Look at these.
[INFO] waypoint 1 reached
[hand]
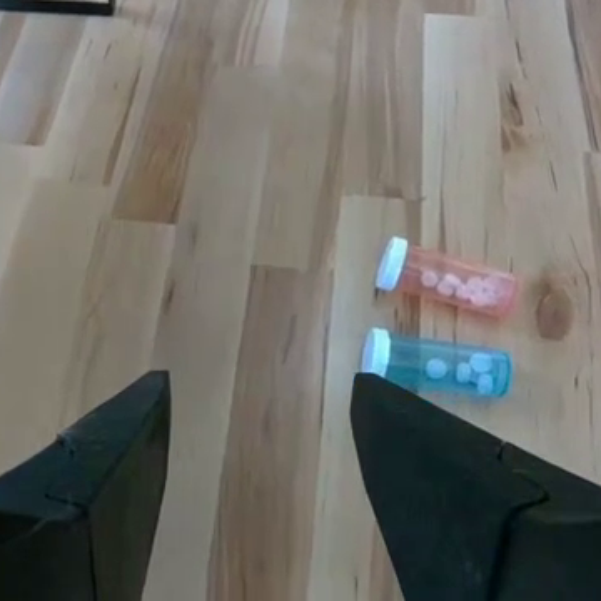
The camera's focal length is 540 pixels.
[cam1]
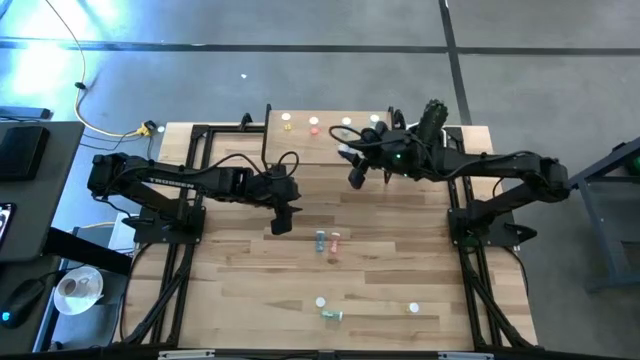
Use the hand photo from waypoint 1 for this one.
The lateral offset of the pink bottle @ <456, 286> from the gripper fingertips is 10.5 cm right.
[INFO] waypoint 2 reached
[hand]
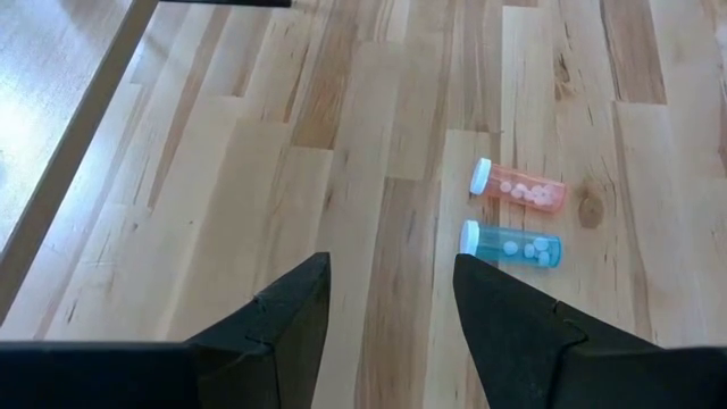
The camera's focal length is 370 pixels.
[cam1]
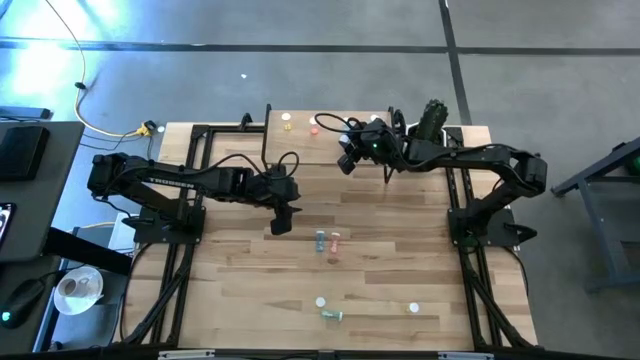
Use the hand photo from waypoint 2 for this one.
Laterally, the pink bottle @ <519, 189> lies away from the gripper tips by 10.2 cm right.
